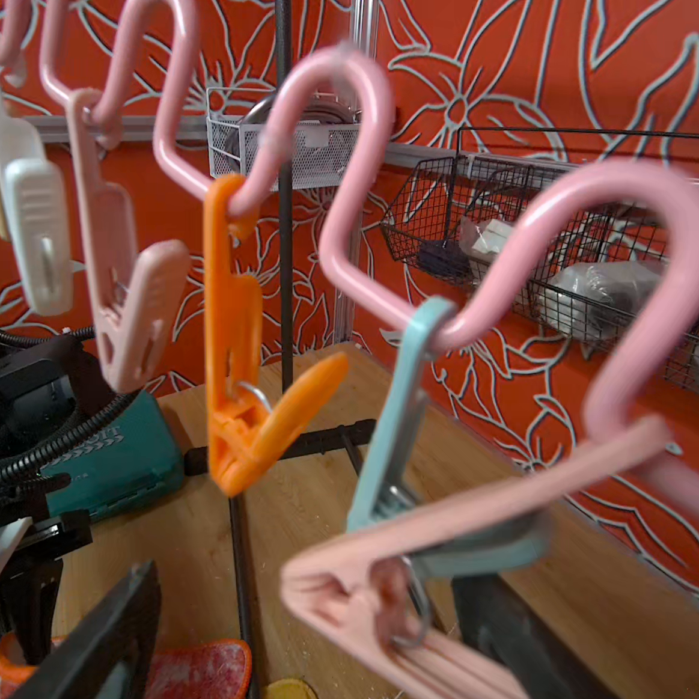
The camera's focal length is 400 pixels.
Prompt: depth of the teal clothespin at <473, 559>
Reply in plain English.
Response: The camera is 79 mm from the teal clothespin at <473, 559>.

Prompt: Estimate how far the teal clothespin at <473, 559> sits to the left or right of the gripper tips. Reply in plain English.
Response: 32 mm to the right, approximately.

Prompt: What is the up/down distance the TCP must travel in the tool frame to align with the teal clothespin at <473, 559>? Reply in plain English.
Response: Around 18 mm up, I think.

